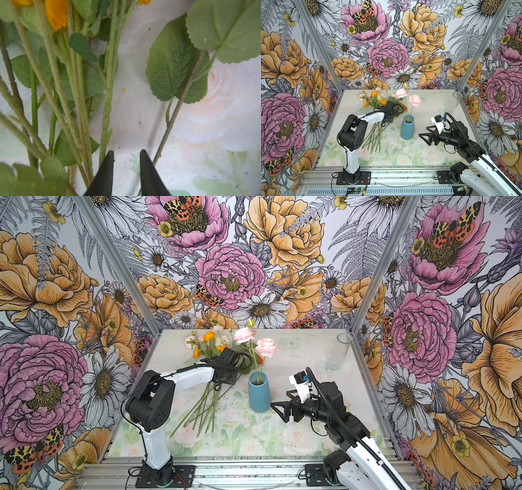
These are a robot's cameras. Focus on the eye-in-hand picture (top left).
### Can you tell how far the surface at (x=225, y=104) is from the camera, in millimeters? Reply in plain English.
The surface at (x=225, y=104) appears at a camera distance of 118 mm.

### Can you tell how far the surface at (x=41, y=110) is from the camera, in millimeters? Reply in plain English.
The surface at (x=41, y=110) appears at a camera distance of 129 mm.

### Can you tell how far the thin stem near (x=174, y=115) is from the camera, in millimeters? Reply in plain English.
The thin stem near (x=174, y=115) appears at a camera distance of 113 mm.

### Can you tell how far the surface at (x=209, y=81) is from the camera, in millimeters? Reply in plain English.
The surface at (x=209, y=81) appears at a camera distance of 118 mm.

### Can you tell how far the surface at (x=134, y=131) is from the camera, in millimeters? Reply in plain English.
The surface at (x=134, y=131) appears at a camera distance of 124 mm.

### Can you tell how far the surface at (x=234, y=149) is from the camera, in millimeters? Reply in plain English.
The surface at (x=234, y=149) appears at a camera distance of 120 mm.

